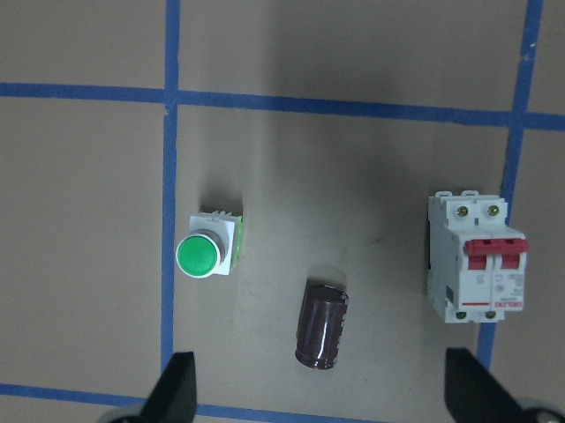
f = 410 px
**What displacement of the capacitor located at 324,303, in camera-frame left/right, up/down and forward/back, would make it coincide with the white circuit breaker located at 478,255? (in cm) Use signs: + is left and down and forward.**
(-7.7, -3.9, -5.5)

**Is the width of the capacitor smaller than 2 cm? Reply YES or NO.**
NO

